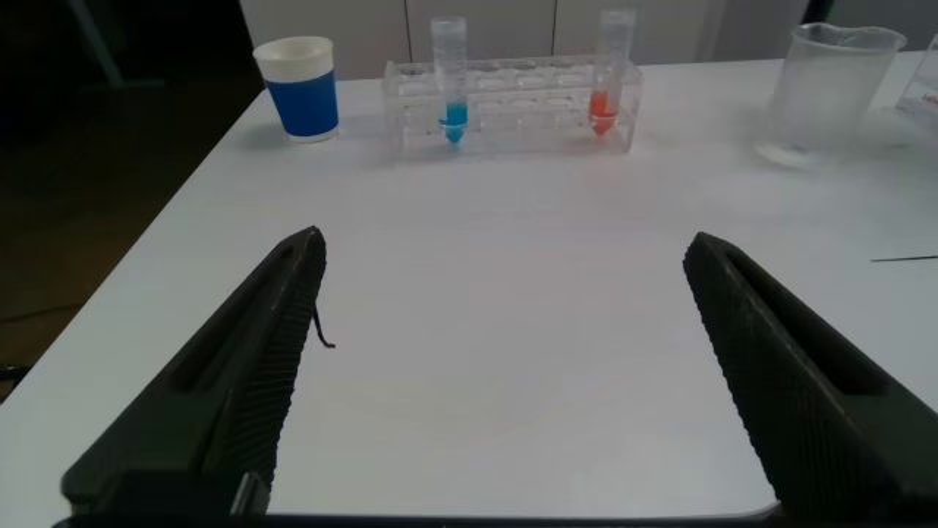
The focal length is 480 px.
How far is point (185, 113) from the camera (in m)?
2.553
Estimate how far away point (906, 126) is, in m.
0.486
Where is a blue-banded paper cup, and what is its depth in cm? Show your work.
Location: (295, 59)
Edges: (292, 37), (300, 141)
Apparent size = √((300 - 292)² + (141 - 37)²) = 104 px
True size ≈ 10.4 cm
Depth = focal length · true size / apparent size = 480 · 10.4 / 104 = 48.0 cm
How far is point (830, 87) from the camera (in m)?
0.389
